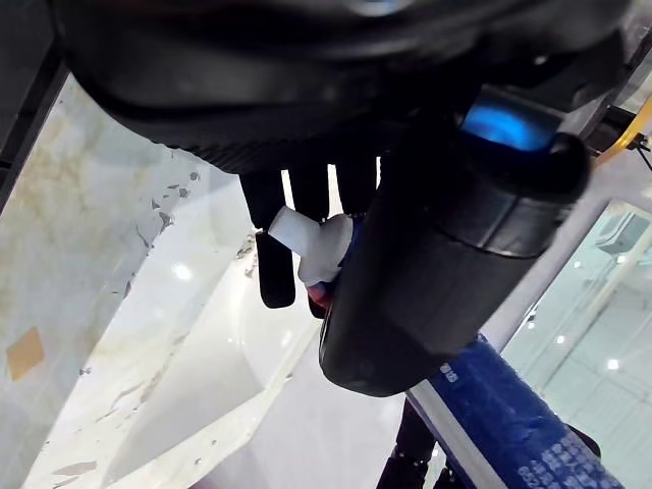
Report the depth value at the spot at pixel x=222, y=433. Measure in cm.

Around 54.2 cm

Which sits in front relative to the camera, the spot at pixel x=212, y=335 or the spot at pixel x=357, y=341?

The spot at pixel x=357, y=341

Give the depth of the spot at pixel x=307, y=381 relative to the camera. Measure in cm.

Around 66.6 cm

